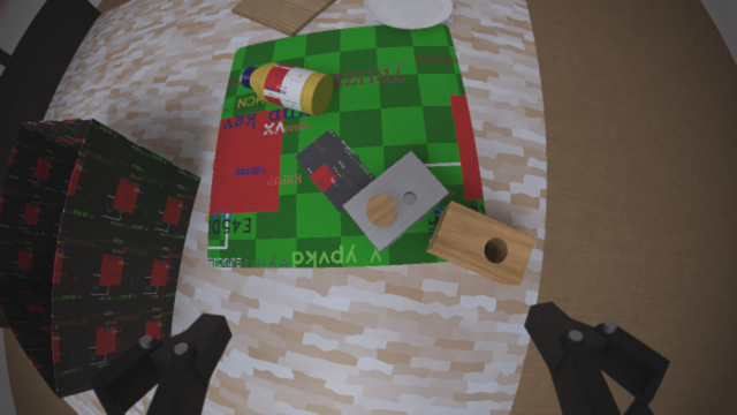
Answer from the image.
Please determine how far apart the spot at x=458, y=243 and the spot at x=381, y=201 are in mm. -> Approx. 77 mm.
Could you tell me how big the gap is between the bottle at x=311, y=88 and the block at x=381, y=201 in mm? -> Approx. 107 mm.
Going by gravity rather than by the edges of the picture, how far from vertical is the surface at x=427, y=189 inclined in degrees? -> Approx. 90 degrees.
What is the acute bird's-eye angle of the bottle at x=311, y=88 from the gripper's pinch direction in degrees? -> Approx. 25 degrees.
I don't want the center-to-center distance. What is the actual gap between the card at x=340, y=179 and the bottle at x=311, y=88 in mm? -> Approx. 20 mm.
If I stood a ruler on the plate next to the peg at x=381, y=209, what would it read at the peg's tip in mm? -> Approx. 13 mm.
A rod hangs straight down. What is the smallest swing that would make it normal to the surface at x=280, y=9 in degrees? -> Approx. 0 degrees.
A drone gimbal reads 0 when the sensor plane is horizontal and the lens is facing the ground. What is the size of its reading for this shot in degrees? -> Approx. 13 degrees.
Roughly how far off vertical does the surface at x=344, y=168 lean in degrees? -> Approx. 90 degrees.
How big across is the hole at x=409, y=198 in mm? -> Approx. 13 mm.
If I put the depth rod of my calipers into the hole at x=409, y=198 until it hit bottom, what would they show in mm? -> Approx. 6 mm.
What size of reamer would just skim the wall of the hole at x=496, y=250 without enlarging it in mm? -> Approx. 23 mm.
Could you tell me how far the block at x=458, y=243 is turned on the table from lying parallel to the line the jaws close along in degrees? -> Approx. 26 degrees.
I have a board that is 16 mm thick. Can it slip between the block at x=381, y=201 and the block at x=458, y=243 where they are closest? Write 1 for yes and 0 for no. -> 0
